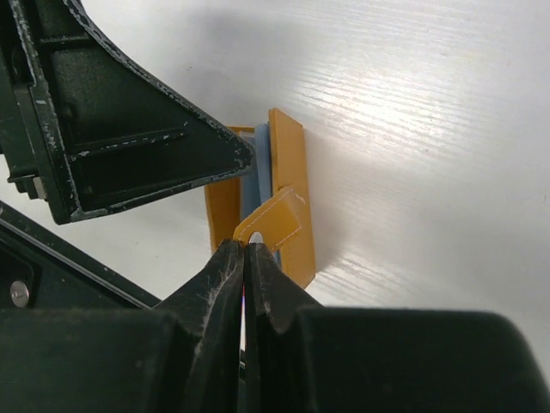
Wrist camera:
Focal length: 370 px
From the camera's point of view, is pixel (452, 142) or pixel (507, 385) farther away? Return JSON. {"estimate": "pixel (452, 142)"}
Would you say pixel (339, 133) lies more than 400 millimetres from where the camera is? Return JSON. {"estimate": false}
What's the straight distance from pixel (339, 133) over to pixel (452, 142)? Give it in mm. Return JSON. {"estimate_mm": 69}
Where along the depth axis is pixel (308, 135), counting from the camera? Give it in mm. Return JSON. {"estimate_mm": 263}
